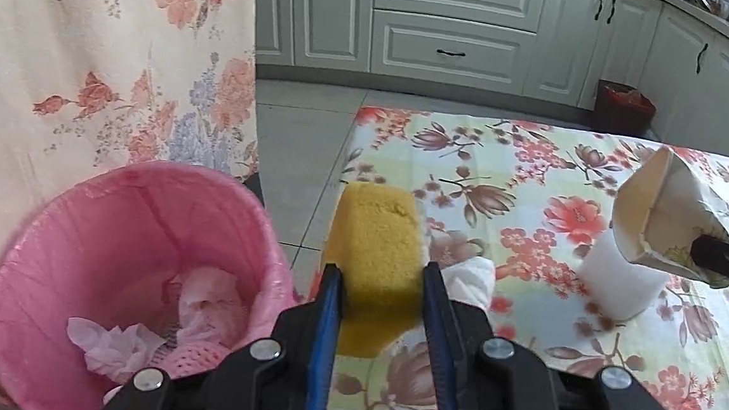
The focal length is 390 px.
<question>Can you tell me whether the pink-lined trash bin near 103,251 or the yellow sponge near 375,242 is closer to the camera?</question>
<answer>the yellow sponge</answer>
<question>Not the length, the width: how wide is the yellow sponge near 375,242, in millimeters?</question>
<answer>25 mm</answer>
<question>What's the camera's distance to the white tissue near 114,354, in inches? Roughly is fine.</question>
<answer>11 in</answer>
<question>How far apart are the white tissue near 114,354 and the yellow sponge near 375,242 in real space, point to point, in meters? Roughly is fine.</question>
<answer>0.33 m</answer>
